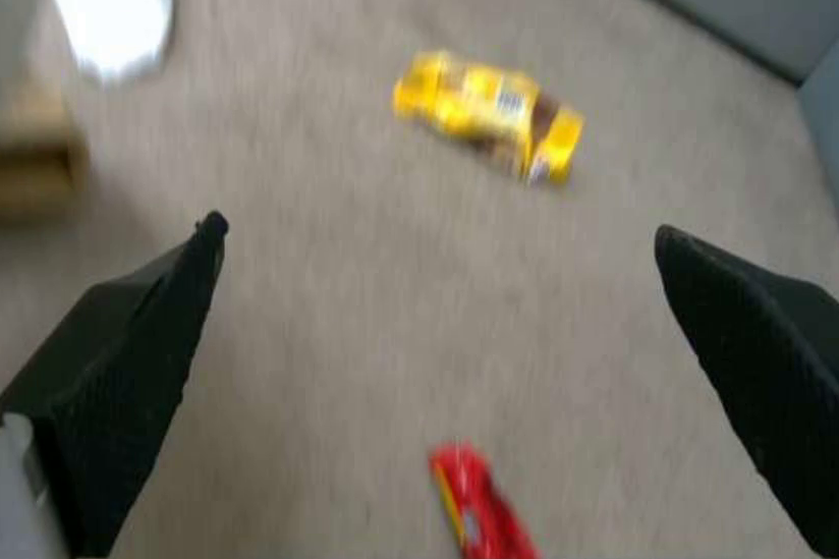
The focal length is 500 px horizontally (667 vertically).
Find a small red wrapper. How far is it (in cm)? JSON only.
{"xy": [479, 517], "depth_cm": 27.5}
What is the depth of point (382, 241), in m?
0.360
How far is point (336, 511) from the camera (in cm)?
25.3
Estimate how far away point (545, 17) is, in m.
0.665
